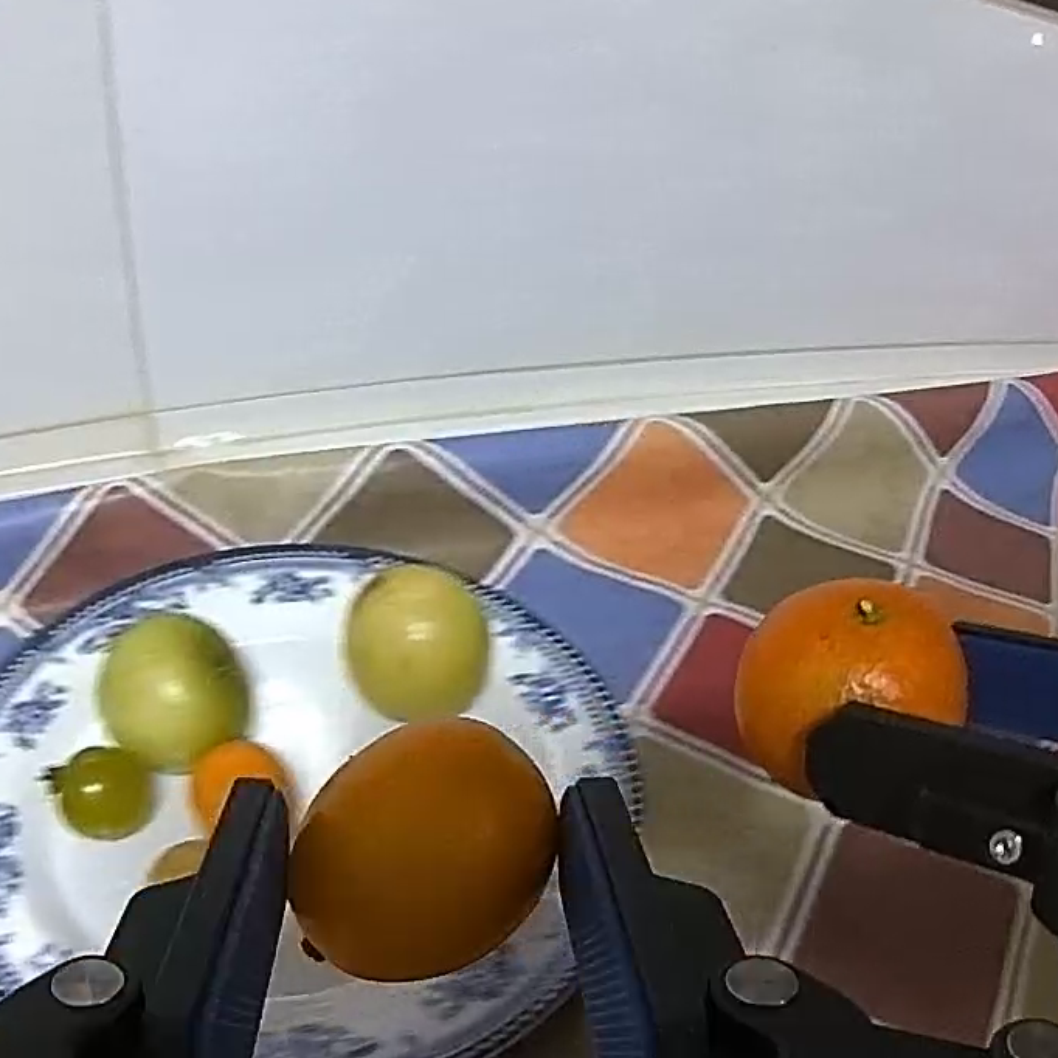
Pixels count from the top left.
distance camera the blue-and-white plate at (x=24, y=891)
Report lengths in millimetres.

I'd estimate 247 millimetres.

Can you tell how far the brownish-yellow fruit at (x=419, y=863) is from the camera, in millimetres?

The camera is 112 millimetres from the brownish-yellow fruit at (x=419, y=863).

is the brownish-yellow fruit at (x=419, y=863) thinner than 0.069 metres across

yes

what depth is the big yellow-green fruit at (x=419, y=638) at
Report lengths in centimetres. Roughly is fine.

The camera is 29 centimetres from the big yellow-green fruit at (x=419, y=638).

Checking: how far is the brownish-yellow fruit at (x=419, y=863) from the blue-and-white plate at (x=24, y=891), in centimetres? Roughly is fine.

It's about 19 centimetres.

